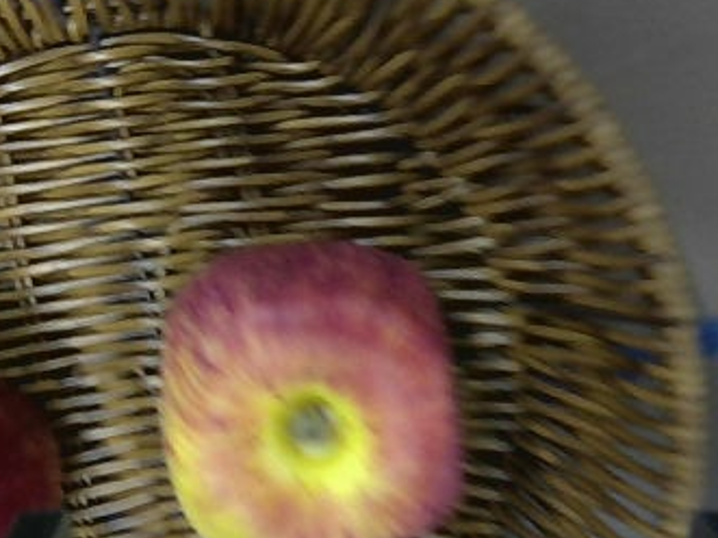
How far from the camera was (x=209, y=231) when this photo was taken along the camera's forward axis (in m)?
0.259

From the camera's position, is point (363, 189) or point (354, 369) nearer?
point (354, 369)

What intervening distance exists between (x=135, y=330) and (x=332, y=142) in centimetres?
7.3

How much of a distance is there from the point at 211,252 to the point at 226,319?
6.3cm

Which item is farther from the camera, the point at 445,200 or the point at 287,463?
the point at 445,200

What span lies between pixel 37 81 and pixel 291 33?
0.066 m

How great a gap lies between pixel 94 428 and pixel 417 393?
0.366 ft

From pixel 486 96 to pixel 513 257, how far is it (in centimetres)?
4.4

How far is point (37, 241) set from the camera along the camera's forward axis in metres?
0.260

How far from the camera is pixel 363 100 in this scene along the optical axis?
0.247 metres

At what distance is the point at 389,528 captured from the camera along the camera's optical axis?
0.670 ft

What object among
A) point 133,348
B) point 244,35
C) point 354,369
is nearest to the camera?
point 354,369

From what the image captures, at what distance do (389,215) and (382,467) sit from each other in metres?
0.075

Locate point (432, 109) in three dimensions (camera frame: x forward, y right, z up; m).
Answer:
(0.245, 0.018, 0.039)

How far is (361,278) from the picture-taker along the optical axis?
0.665 ft

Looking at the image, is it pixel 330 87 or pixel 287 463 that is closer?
pixel 287 463

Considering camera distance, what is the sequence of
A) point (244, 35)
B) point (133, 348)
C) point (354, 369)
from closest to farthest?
point (354, 369) < point (244, 35) < point (133, 348)

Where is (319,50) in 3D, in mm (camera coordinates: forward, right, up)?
(241, -9, 53)

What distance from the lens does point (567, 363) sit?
0.253 metres

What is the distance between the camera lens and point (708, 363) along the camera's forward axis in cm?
26.8

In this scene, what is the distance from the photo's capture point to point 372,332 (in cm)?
19.6

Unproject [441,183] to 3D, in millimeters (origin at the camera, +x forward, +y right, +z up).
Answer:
(252, 20, 21)

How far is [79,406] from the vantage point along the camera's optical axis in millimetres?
269
